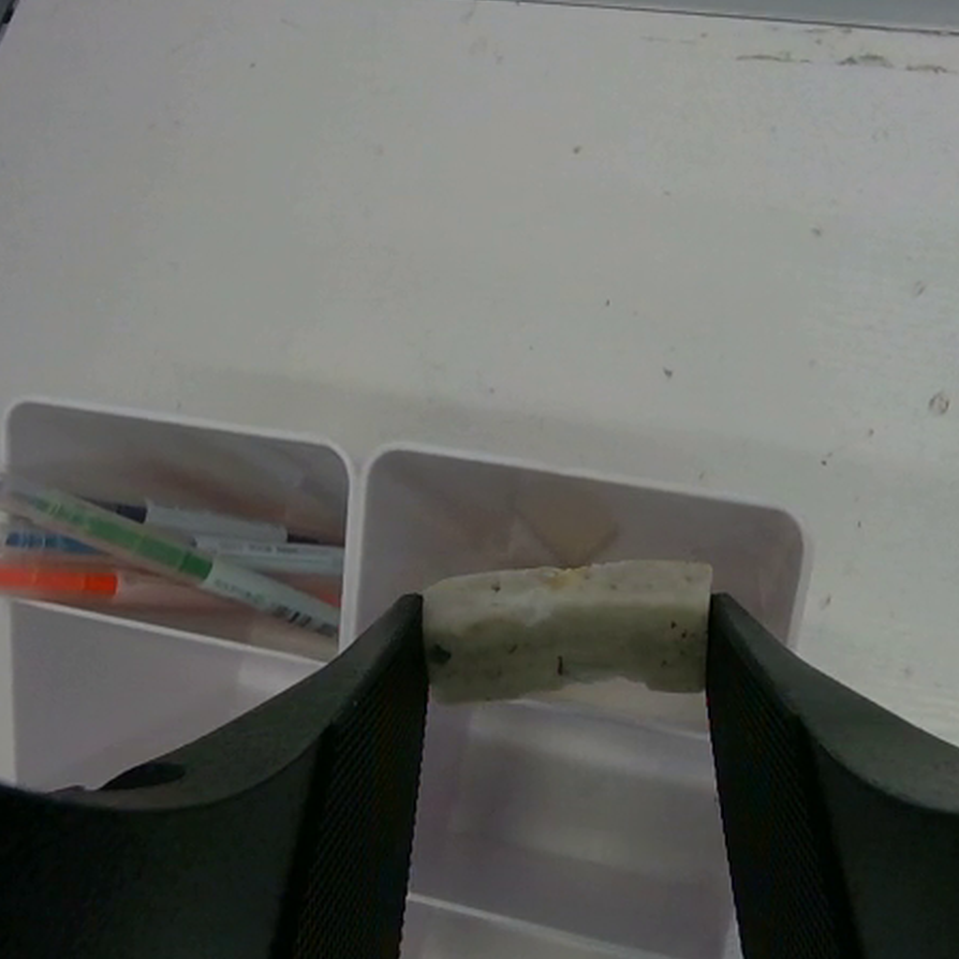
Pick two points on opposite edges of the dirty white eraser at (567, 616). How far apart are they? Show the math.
Real size ≈ 2.0 cm
Edge pixels: (565, 570), (571, 685)
Size in the image = √((571 − 565)² + (685 − 570)²) = 115 px
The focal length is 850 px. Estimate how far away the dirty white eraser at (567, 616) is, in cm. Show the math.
Distance from the camera = focal length × real size / size in the image = 850 × 2.0 / 115 = 14.8 cm
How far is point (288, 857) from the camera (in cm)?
7.0
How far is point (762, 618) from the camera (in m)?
0.190
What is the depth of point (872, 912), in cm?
6.3
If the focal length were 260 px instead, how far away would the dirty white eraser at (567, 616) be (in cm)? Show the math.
Distance from the camera = focal length × real size / size in the image = 260 × 2.0 / 115 = 4.5 cm
